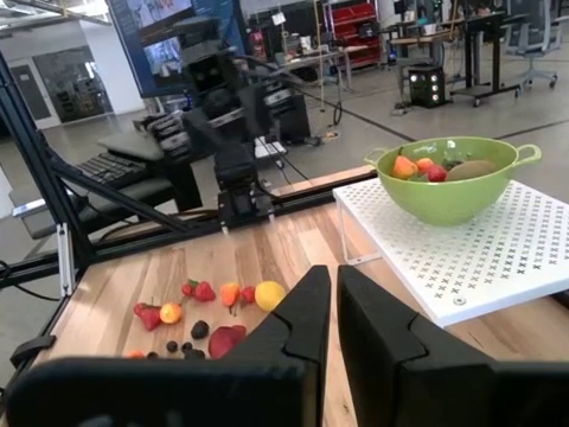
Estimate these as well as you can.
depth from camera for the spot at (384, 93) 17.0 feet
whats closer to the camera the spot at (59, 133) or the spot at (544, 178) The spot at (544, 178)
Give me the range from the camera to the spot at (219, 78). 1.5 feet
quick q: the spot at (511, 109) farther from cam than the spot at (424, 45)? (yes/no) No
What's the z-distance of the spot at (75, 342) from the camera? 2.0 feet
